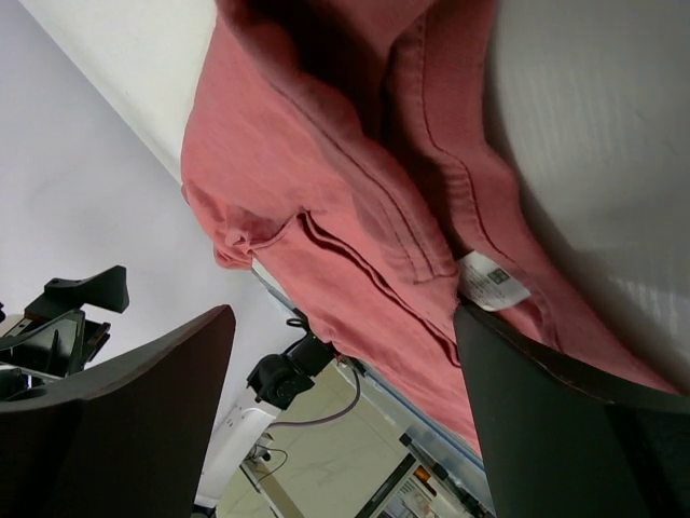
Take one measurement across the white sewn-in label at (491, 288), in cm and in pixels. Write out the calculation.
True size ≈ 2.2 cm
Endpoints: (459, 262), (512, 305)
Size in pixels = √((512 − 459)² + (305 − 262)²) = 68 px
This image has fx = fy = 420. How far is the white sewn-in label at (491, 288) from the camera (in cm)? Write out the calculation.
Depth = focal length × true size / size in pixels = 420 × 2.2 / 68 = 13.6 cm
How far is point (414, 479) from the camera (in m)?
2.677
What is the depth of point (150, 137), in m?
0.596
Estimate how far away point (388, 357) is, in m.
0.370
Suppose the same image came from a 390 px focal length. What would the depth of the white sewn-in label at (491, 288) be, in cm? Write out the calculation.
Depth = focal length × true size / size in pixels = 390 × 2.2 / 68 = 12.6 cm
